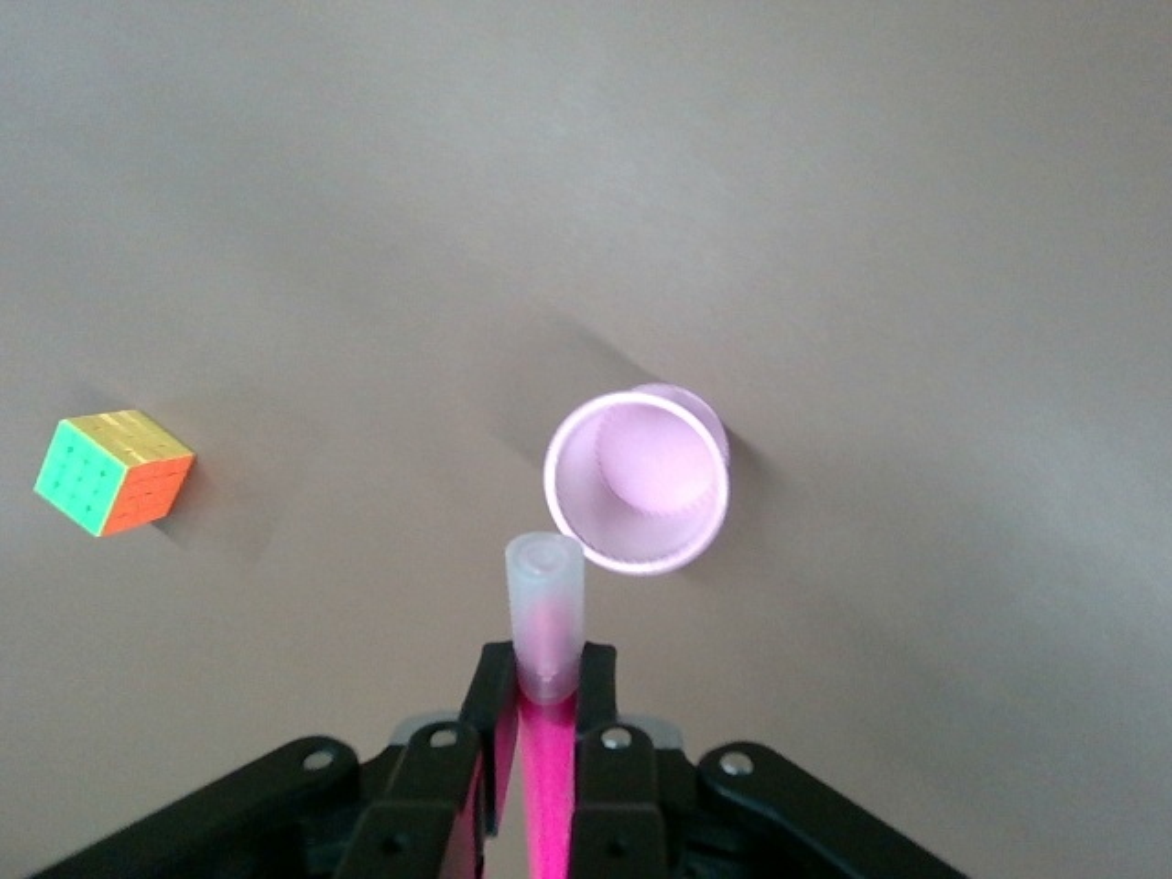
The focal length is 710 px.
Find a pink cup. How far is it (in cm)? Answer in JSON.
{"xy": [636, 462], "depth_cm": 43.4}
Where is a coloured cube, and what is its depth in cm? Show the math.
Location: (116, 467)
Edge pixels: (75, 519), (149, 419)
Size in the image = √((149 - 75)² + (519 - 419)²) = 124 px
Physical size ≈ 8.3 cm
Distance from the camera = focal length × physical size / size in the image = 710 × 8.3 / 124 = 47.5 cm
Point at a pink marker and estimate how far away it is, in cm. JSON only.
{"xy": [542, 563], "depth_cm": 13.9}
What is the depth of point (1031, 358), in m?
0.379
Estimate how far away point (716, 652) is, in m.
0.448
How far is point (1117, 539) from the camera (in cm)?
38.3
